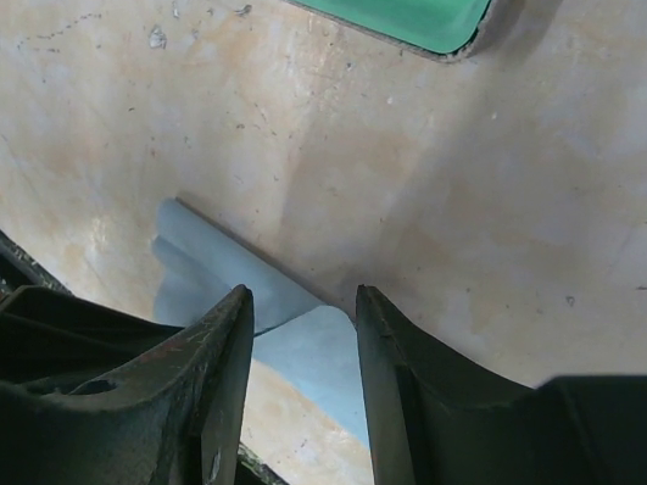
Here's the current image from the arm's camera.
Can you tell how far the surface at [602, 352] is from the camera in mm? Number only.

130

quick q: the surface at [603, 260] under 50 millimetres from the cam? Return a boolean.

False

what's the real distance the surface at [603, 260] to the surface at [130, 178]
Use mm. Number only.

184

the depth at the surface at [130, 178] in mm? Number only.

211

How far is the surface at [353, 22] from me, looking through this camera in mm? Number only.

116

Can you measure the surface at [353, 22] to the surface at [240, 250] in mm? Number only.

97

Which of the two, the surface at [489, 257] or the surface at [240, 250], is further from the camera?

surface at [240, 250]

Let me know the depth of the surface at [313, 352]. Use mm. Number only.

183

